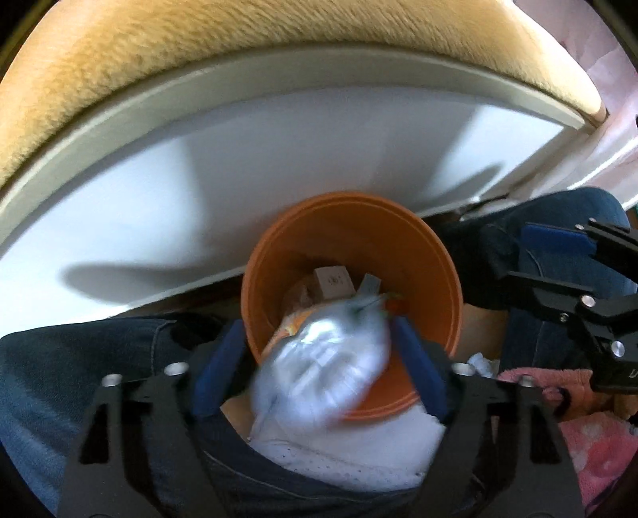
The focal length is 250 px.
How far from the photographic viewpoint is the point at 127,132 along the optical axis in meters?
0.07

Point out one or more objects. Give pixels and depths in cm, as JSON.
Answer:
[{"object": "orange bin", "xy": [435, 279], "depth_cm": 28.1}, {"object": "small box", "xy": [333, 281], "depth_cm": 43.0}]

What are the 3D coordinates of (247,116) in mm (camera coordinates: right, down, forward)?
(-41, -80, 118)

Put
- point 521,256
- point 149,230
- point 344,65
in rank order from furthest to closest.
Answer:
point 521,256 > point 149,230 > point 344,65

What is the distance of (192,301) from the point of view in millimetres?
402

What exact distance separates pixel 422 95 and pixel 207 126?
5.70 inches

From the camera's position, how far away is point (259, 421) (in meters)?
0.23

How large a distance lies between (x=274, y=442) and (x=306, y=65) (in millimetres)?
305

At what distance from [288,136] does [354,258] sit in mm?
290

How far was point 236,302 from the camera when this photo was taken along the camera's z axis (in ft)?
1.43

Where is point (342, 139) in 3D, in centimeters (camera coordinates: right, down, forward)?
(1.6, -9.1, 17.2)

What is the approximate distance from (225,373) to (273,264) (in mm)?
203

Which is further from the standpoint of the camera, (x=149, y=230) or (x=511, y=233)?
(x=511, y=233)

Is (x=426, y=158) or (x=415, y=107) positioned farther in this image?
(x=426, y=158)

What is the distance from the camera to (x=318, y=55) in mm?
73

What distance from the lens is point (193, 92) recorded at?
7.1 cm

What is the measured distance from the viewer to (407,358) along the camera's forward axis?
9.5 centimetres

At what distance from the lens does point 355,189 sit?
272 mm
